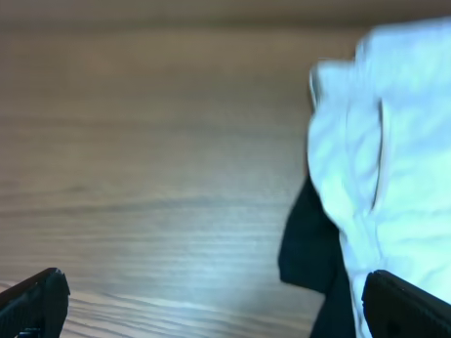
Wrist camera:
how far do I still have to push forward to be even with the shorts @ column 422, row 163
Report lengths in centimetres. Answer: Roughly 21.6 centimetres
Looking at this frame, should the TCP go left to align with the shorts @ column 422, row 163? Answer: Nope
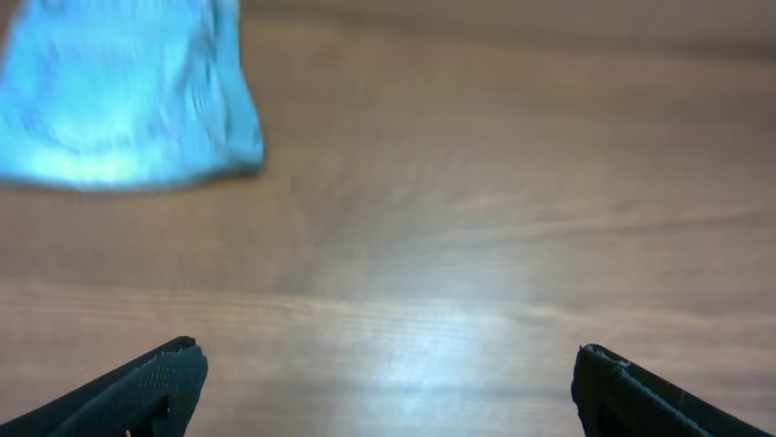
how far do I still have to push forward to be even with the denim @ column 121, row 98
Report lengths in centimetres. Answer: Roughly 34.1 centimetres
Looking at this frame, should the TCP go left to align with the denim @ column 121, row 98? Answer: Yep
